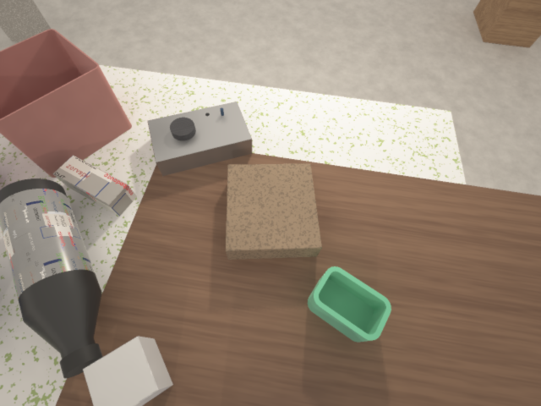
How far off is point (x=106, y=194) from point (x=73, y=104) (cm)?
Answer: Approx. 11.3 cm.
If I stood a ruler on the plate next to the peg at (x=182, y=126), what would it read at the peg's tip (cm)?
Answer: Approx. 1.0 cm.
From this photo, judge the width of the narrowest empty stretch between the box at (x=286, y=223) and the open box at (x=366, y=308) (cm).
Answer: Approx. 2.4 cm.
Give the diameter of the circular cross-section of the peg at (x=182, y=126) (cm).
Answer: Approx. 3.1 cm.
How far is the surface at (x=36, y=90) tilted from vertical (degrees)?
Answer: Approx. 0°.
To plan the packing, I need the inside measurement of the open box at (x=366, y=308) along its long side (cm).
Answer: Approx. 6.1 cm.
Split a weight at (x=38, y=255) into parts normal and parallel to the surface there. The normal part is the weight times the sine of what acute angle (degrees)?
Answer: Approx. 81°.
